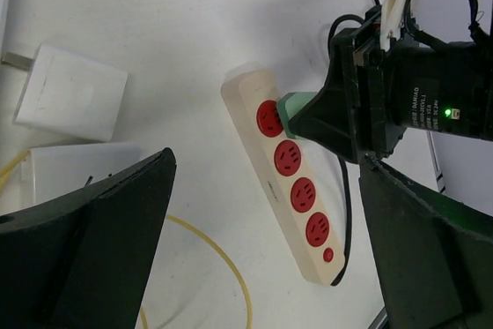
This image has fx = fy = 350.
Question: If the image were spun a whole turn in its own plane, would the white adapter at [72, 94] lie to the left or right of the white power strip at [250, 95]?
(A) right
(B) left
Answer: B

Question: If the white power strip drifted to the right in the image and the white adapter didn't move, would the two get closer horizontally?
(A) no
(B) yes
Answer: A

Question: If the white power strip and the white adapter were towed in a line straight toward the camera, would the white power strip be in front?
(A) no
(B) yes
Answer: A

